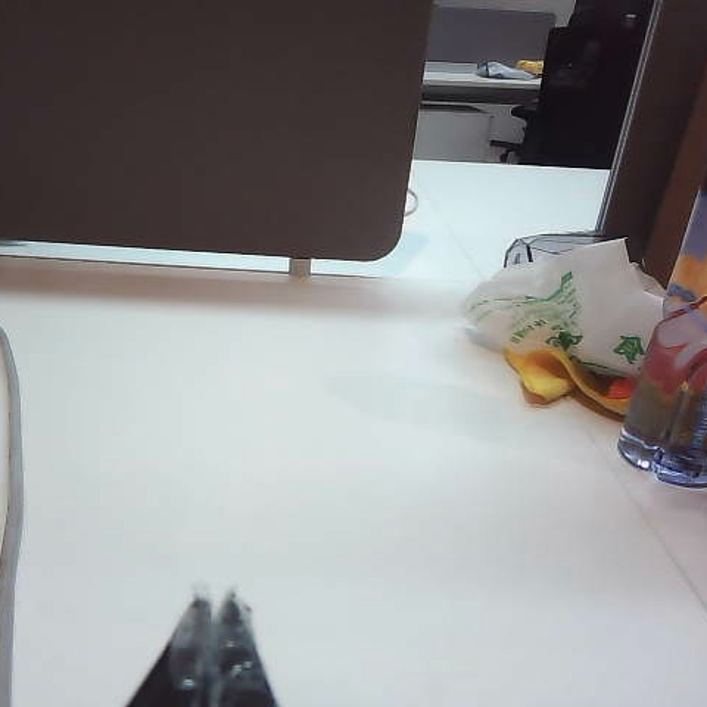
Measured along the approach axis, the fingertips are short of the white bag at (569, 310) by 0.368 metres.
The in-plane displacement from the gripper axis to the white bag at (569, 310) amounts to 0.213 metres to the right and 0.145 metres down.
